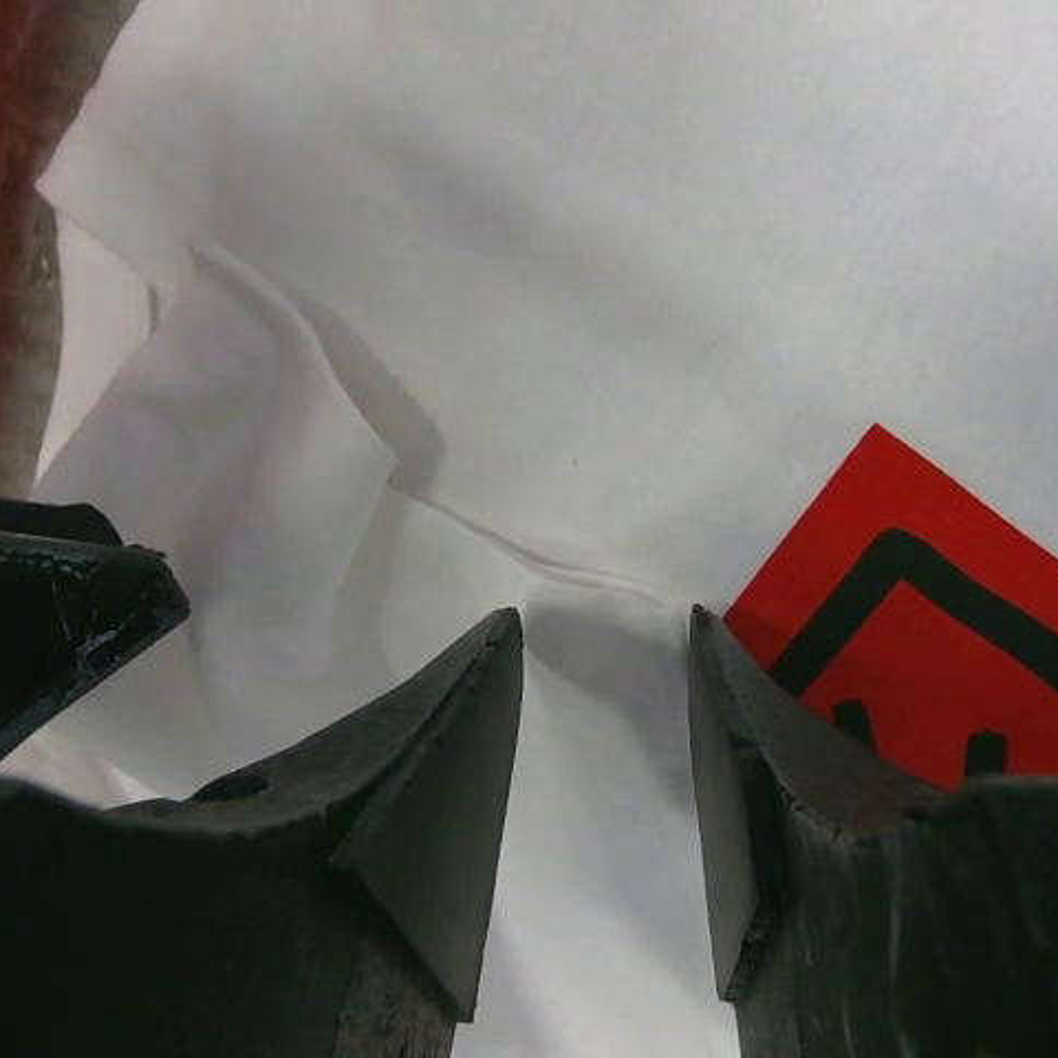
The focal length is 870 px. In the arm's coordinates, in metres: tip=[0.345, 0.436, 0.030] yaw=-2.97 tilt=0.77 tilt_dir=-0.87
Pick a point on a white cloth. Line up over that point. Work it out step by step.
White cloth: at (618, 258)
Where the gripper would land: (627, 615)
Error right in the picture ≈ 0.000 m
Error up in the picture ≈ 0.062 m
Picture right, in the arm's axes = (cos(yaw), sin(yaw)) = (cos(-2.97), sin(-2.97)) = (-0.985, -0.171)
Picture up, in the arm's axes = (-sin(yaw), cos(yaw)) = (0.171, -0.985)
Move = error right × picture right + error up × picture up = 0.000 × (-0.985, -0.171) + 0.062 × (0.171, -0.985) = (0.011, -0.061) m
New position = tip + move = (0.345, 0.436) + (0.011, -0.061) = (0.356, 0.375) m
Length of the move = √(0.011² + (-0.061)²) = 0.062 m
Already lined up (within 0.02 m)? 0.062 ≥ 0.02, so no
